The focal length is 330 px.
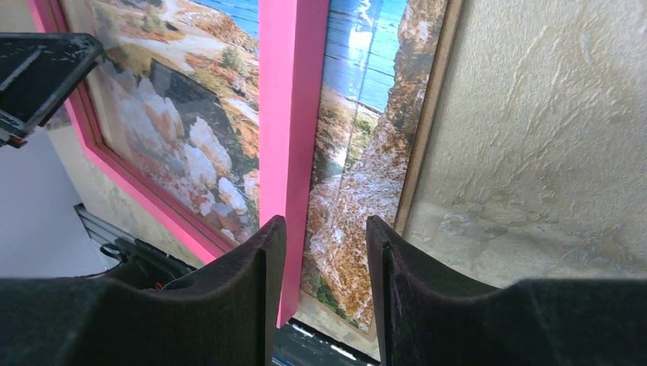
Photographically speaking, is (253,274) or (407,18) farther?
(407,18)

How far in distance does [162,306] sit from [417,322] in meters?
0.045

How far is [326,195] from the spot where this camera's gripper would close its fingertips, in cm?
3.8

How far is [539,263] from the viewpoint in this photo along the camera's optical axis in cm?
13.3

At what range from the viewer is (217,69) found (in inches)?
7.81

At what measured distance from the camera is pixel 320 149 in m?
0.174

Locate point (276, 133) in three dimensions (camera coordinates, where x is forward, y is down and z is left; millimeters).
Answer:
(157, -26, 25)

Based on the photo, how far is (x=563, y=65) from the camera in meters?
0.102

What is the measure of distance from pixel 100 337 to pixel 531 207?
0.137 meters

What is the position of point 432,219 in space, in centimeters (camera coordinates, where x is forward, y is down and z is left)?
(15.5, 1.4, -4.8)

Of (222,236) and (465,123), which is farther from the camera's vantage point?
(222,236)

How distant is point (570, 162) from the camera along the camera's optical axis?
4.39 inches

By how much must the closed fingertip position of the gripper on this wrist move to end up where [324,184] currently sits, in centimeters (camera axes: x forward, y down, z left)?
(3.3, -1.7, 0.1)

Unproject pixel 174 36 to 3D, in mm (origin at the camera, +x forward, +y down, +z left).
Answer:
(211, -98, 100)

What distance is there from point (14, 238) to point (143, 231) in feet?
1.098

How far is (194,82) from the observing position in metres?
0.218

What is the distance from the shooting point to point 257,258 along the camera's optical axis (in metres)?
0.095

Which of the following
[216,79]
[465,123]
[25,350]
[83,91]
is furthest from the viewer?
[83,91]

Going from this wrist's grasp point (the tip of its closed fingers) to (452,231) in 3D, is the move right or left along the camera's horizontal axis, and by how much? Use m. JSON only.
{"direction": "right", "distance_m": 0.058}

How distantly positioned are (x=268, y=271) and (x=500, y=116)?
0.097 meters

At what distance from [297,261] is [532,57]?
169mm

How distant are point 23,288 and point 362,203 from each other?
14.6 centimetres

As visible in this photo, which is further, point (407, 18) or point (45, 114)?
point (45, 114)

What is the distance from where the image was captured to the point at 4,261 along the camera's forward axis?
577 mm

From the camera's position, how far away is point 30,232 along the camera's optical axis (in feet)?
1.952

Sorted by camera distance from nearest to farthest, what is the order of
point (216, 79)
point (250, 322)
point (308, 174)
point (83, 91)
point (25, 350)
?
point (25, 350)
point (250, 322)
point (308, 174)
point (216, 79)
point (83, 91)

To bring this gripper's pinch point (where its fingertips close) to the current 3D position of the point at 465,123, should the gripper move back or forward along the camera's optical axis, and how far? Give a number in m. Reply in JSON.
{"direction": "back", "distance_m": 0.022}
